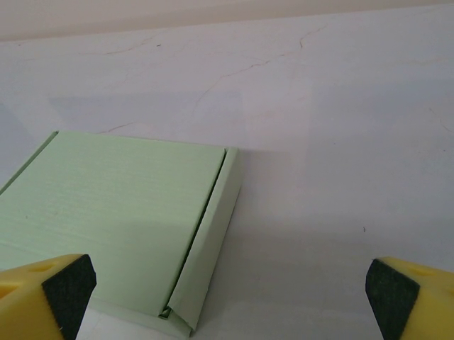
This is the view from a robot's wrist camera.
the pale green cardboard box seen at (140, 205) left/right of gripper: left
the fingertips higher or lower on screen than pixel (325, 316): higher
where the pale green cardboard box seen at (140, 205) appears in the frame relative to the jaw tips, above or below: above
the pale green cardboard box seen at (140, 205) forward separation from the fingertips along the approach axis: 2.5 in
